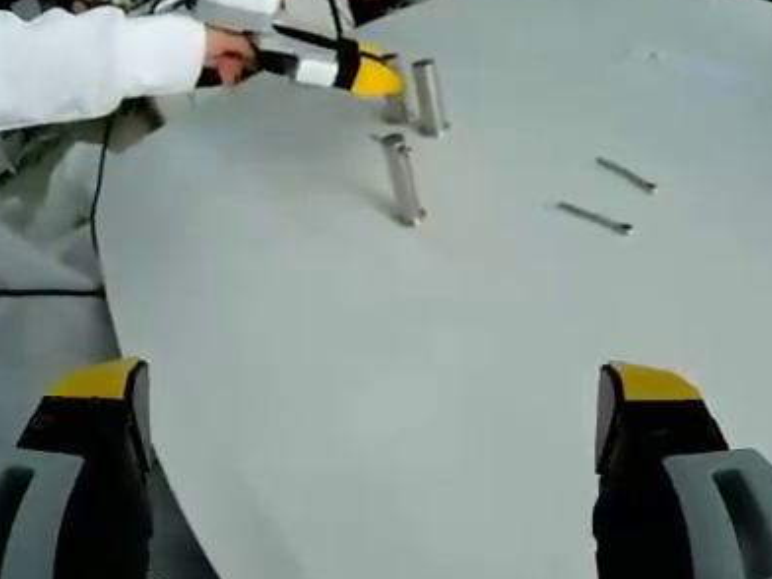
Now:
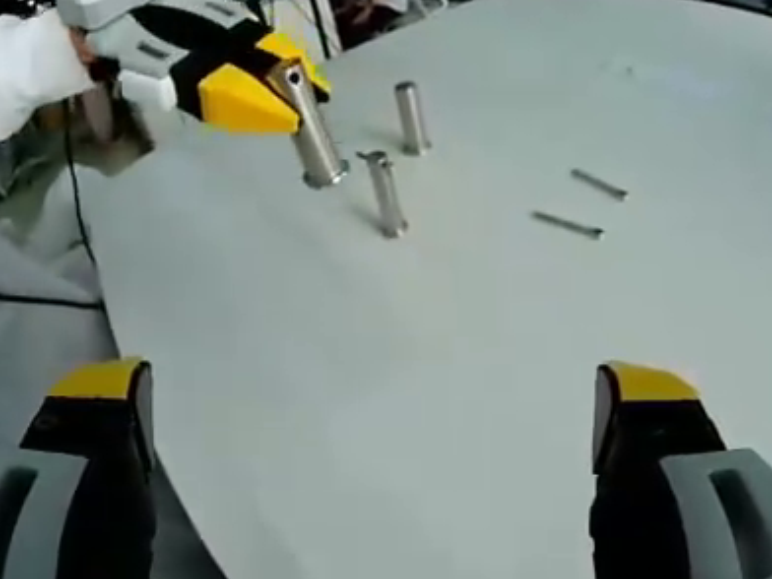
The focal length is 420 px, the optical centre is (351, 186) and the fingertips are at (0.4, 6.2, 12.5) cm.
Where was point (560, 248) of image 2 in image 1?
[582, 241]
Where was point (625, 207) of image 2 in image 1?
[653, 200]
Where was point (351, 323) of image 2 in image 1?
[363, 318]
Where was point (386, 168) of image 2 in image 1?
[403, 152]
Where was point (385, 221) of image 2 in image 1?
[401, 208]
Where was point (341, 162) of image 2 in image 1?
[355, 145]
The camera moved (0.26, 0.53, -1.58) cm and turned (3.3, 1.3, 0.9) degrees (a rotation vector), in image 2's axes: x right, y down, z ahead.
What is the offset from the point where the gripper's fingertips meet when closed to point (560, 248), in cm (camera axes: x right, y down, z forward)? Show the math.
In image 1: (582, 241)
Lens distortion: too large to triangulate
Depth by eye ≈ 24.0 cm
Right of the camera ≈ 13.2 cm
Down from the camera ≈ 3.9 cm
From the fingertips = (right, down, depth) − fingertips = (13.2, 3.9, 24.0) − (0.4, 6.2, 12.5) = (12.8, -2.3, 11.5) cm
Between the fingers? no
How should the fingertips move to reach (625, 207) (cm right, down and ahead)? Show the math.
In image 1: (653, 200)
Lens distortion: too large to triangulate
Depth by eye ≈ 24.9 cm
Right of the camera ≈ 19.1 cm
Down from the camera ≈ 1.5 cm
From the fingertips = (right, down, depth) − fingertips = (19.1, 1.5, 24.9) − (0.4, 6.2, 12.5) = (18.7, -4.7, 12.4) cm
Between the fingers? no
